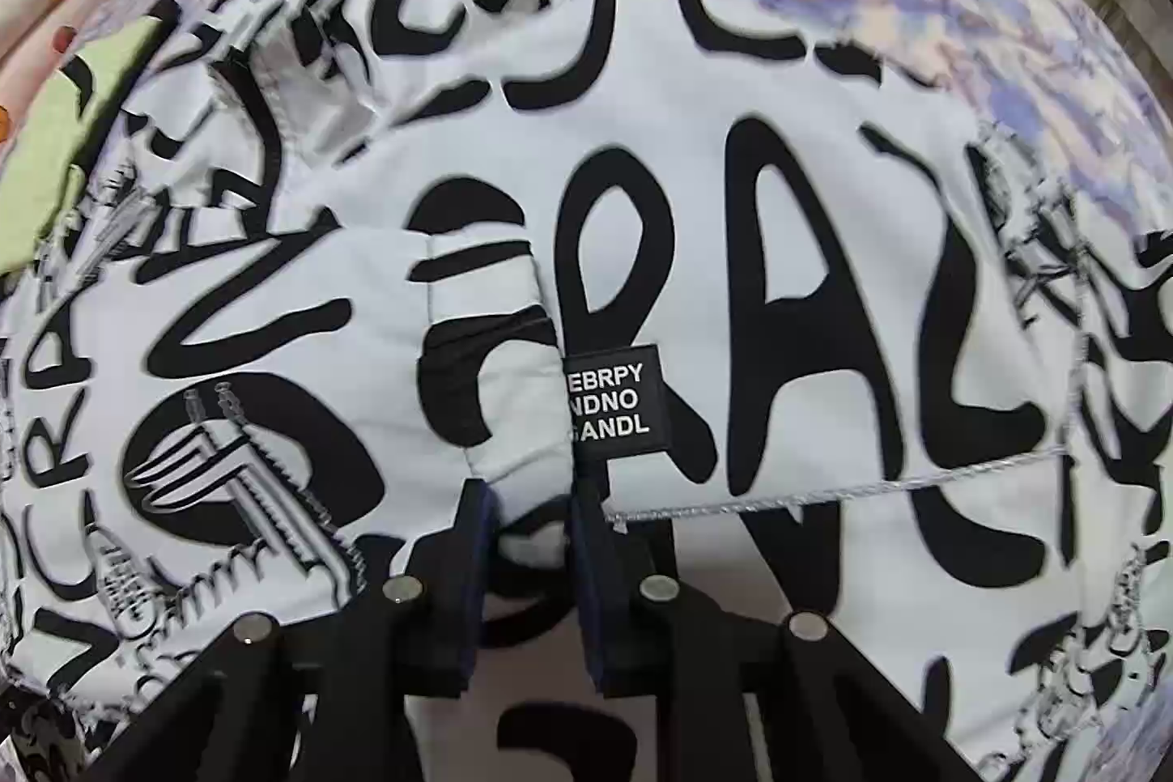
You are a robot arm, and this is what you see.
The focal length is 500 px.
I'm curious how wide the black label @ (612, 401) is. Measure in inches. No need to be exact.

1 in

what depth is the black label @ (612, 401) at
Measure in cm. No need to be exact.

14 cm

